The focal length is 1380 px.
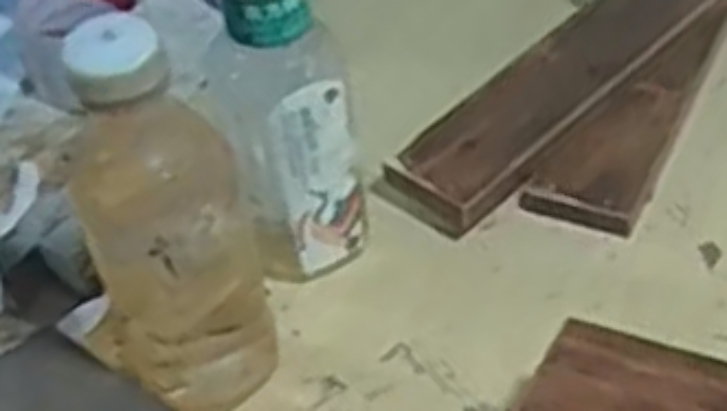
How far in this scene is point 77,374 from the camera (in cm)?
66.7

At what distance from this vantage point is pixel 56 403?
66.0 cm

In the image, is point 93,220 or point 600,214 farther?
point 600,214

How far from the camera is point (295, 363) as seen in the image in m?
0.699

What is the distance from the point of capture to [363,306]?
72.9 centimetres

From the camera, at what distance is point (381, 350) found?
707 millimetres

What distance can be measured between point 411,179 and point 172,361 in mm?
174

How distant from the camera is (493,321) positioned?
0.705m

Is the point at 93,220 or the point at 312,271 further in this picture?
the point at 312,271

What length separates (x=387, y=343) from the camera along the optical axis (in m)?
0.715

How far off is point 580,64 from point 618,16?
2.01 inches

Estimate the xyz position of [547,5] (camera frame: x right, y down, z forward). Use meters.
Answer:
(0.117, -0.126, 0.873)

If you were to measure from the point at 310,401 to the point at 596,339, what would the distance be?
0.490ft

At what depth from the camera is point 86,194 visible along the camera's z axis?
59.3cm

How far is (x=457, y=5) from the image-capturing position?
87.1 centimetres

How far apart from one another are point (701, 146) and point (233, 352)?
30.6 centimetres

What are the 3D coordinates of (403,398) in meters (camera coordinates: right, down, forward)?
(0.019, 0.095, 0.670)

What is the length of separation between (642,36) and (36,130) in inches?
14.54

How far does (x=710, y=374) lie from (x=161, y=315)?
24.4 centimetres

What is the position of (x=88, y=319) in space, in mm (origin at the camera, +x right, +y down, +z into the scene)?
(-141, 59, 720)
